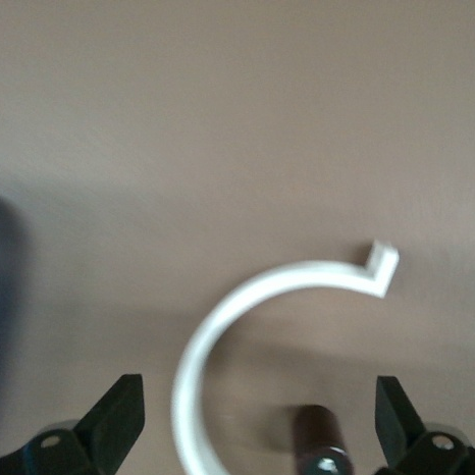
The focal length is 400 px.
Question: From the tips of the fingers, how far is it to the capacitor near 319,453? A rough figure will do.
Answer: 5 cm

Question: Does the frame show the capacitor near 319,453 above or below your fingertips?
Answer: below

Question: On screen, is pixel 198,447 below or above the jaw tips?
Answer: below

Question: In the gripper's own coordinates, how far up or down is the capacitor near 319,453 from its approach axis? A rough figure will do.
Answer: down: 4 cm

